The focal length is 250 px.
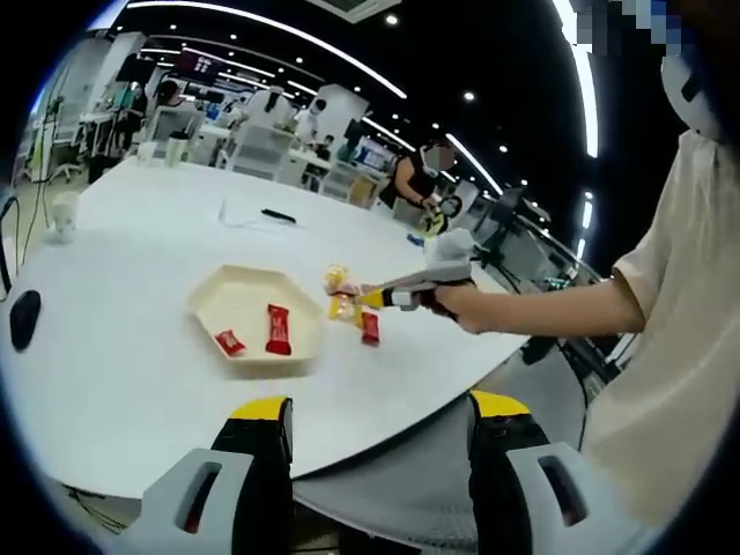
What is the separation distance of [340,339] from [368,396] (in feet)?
0.382

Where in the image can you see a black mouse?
[24, 319]

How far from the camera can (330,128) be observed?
15.839ft

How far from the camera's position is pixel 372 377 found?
14.74 inches

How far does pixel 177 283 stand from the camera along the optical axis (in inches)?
11.92

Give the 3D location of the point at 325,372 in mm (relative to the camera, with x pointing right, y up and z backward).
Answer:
(-70, -130, -335)

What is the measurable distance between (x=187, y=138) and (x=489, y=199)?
5.462 meters

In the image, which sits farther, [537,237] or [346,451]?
[537,237]

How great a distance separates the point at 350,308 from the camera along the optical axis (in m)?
0.503

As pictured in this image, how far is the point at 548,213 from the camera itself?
4563 millimetres

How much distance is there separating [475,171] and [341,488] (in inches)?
223.84

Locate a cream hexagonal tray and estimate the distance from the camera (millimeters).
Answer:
(217,291), 338 millimeters

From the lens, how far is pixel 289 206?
2.840 ft

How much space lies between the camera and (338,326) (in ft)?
1.443

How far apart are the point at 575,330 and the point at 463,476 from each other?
27.5 centimetres

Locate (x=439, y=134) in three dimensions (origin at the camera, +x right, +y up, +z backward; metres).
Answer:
(1.444, 3.248, -4.517)

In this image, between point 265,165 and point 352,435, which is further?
point 265,165

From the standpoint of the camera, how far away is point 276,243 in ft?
1.902

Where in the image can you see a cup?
[63, 214]

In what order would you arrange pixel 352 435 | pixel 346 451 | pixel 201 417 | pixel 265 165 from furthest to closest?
pixel 265 165 → pixel 352 435 → pixel 346 451 → pixel 201 417
